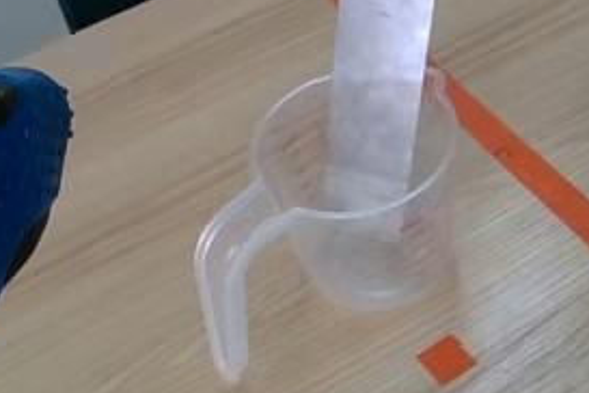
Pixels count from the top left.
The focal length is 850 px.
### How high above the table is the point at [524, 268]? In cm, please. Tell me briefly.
Its height is 0.0 cm.

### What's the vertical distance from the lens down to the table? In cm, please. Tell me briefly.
It's 34.2 cm up.

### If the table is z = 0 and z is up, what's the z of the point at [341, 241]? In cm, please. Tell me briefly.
Its height is 6.8 cm.

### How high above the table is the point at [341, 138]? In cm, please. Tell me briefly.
It's 5.7 cm up.

